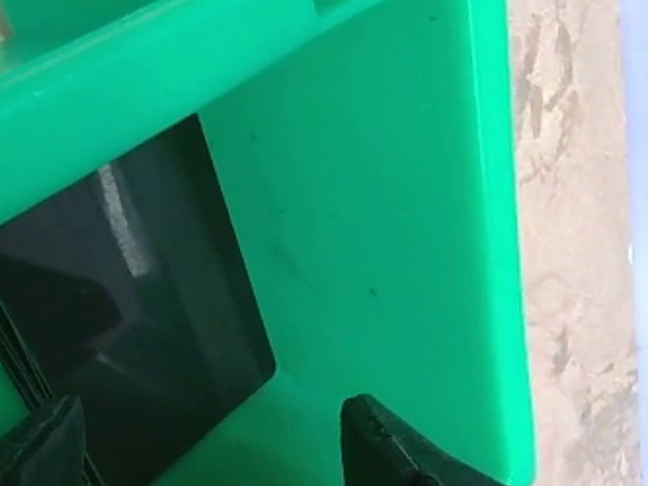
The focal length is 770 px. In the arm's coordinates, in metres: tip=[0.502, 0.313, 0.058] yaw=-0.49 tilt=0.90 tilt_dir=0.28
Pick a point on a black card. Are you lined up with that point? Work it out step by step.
Black card: at (137, 317)
Going straight down, the gripper lands at: (124, 367)
Offset right in the picture ≈ 0.005 m
Offset up in the picture ≈ 0.010 m
Picture right, in the arm's axes = (cos(yaw), sin(yaw)) = (cos(-0.49), sin(-0.49)) = (0.882, -0.471)
Picture up, in the arm's axes = (-sin(yaw), cos(yaw)) = (0.471, 0.882)
Move = offset right * picture right + offset up * picture up = 0.005 * (0.882, -0.471) + 0.010 * (0.471, 0.882) = (0.009, 0.006) m
Target = tip + move = (0.502, 0.313) + (0.009, 0.006) = (0.511, 0.319) m
Length of the move = sqrt(0.009^2 + 0.006^2) = 0.011 m
Lined up (within 0.02 m)? 0.011 < 0.02, so yes
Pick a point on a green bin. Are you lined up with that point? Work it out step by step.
Green bin: at (401, 141)
Going straight down, the gripper lands at: (124, 367)
Offset right in the picture ≈ 0.016 m
Offset up in the picture ≈ 0.051 m
Picture right, in the arm's axes = (cos(yaw), sin(yaw)) = (cos(-0.49), sin(-0.49)) = (0.882, -0.471)
Picture up, in the arm's axes = (-sin(yaw), cos(yaw)) = (0.471, 0.882)
Move = offset right * picture right + offset up * picture up = 0.016 * (0.882, -0.471) + 0.051 * (0.471, 0.882) = (0.038, 0.037) m
Target = tip + move = (0.502, 0.313) + (0.038, 0.037) = (0.540, 0.350) m
Length of the move = sqrt(0.038^2 + 0.037^2) = 0.053 m
Lined up (within 0.02 m)? 0.053 >= 0.02, so no
